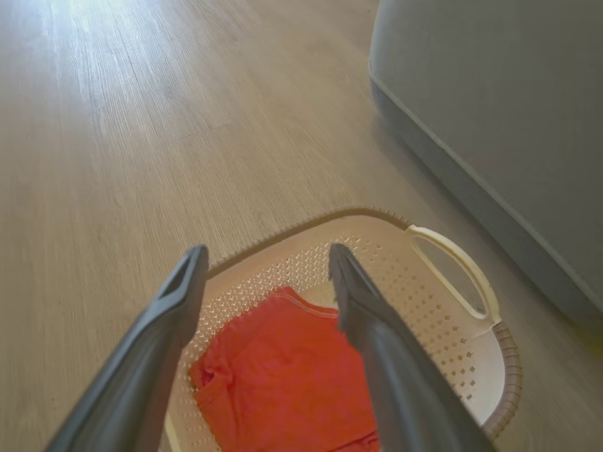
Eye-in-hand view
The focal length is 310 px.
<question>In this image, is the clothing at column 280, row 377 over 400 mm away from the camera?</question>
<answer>no</answer>
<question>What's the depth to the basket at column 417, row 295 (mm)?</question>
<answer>356 mm</answer>
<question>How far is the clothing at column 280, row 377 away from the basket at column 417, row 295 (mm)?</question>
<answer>176 mm</answer>
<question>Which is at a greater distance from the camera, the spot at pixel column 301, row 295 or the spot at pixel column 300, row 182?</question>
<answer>the spot at pixel column 300, row 182</answer>
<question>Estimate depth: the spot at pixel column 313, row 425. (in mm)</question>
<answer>319 mm</answer>
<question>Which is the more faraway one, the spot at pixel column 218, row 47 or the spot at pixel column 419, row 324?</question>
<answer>the spot at pixel column 218, row 47</answer>
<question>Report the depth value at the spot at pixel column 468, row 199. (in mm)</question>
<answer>450 mm</answer>
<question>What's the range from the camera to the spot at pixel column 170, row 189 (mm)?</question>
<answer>516 mm</answer>
